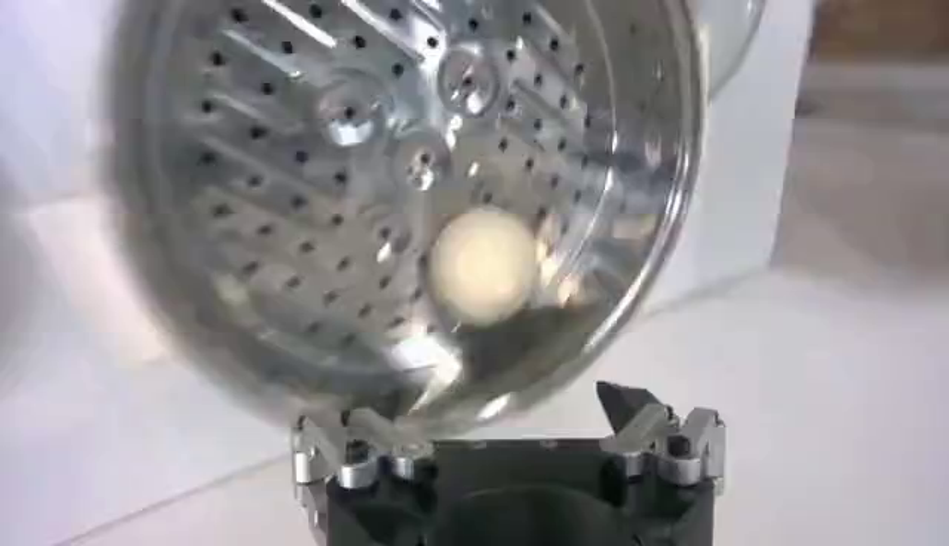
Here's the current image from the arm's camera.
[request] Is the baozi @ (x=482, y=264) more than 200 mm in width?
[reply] No
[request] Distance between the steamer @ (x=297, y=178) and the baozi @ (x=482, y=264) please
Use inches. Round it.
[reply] Roughly 5 in in a straight line.
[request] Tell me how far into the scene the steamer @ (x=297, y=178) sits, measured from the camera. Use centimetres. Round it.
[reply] Maybe 27 cm.
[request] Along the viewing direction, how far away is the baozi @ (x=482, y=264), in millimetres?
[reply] Approximately 307 mm.
